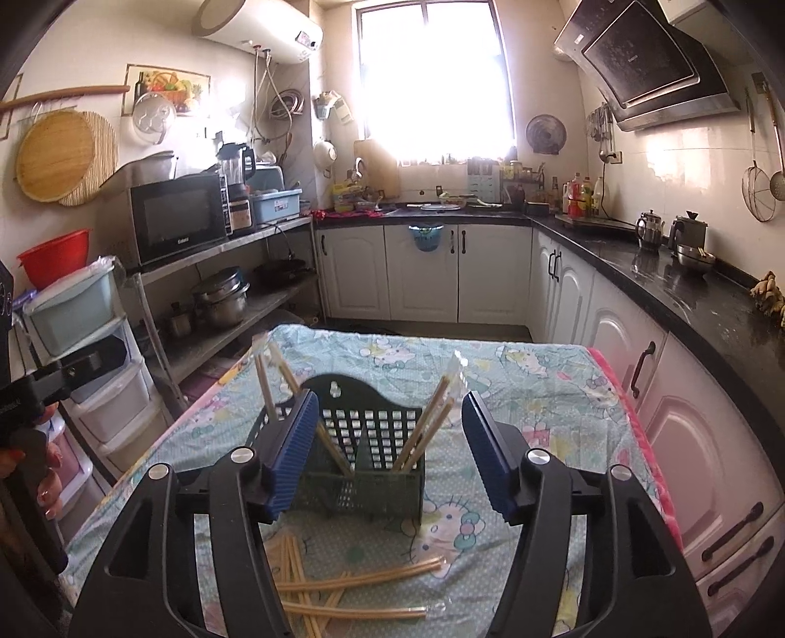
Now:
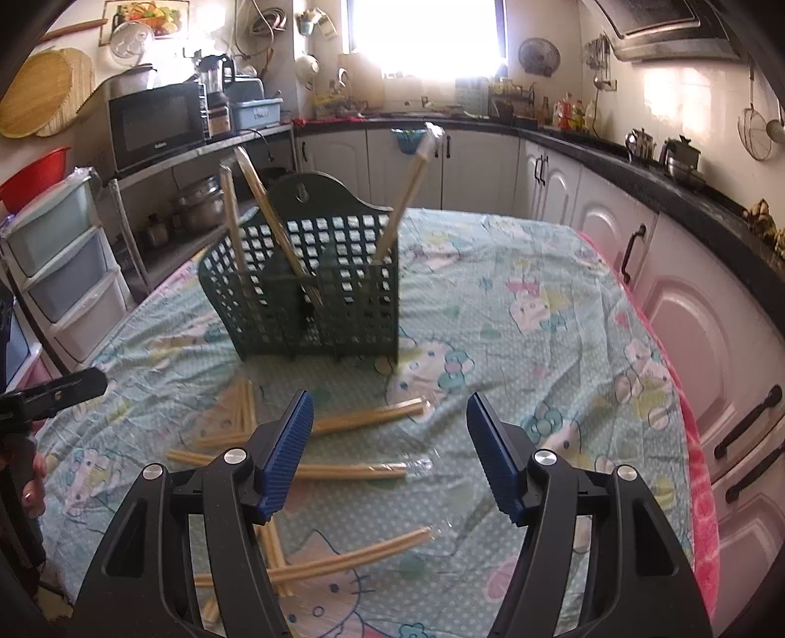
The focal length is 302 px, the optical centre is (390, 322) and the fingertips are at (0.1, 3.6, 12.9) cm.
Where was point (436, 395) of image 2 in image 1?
[452, 554]
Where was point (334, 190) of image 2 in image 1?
[364, 389]
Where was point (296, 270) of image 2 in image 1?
[332, 454]
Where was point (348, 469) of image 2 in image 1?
[380, 612]
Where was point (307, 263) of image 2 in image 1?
[341, 440]
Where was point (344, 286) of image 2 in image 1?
[375, 466]
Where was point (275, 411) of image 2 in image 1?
[318, 564]
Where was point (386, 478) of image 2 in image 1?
[410, 618]
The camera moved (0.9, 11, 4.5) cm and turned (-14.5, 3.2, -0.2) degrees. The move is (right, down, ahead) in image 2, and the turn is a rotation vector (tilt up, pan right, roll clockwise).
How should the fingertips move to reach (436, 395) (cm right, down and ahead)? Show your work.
In image 1: (452, 554)
Lens distortion: too large to triangulate
Estimated depth ≈ 24.8 cm
Right of the camera ≈ 3.9 cm
Down from the camera ≈ 6.1 cm
From the fingertips = (right, down, depth) − fingertips = (3.9, 6.1, 24.8) − (0.1, 3.6, 12.9) = (3.8, 2.5, 11.9) cm
Is that point where the fingertips would close? no
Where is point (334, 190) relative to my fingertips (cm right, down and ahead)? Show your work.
In image 1: (364, 389)
Lens distortion: too large to triangulate
Estimated depth ≈ 24.8 cm
Right of the camera ≈ -5.0 cm
Down from the camera ≈ -11.8 cm
From the fingertips = (right, down, depth) − fingertips = (-5.0, -11.8, 24.8) − (0.1, 3.6, 12.9) = (-5.1, -15.4, 11.9) cm
Is that point where the fingertips would close? no
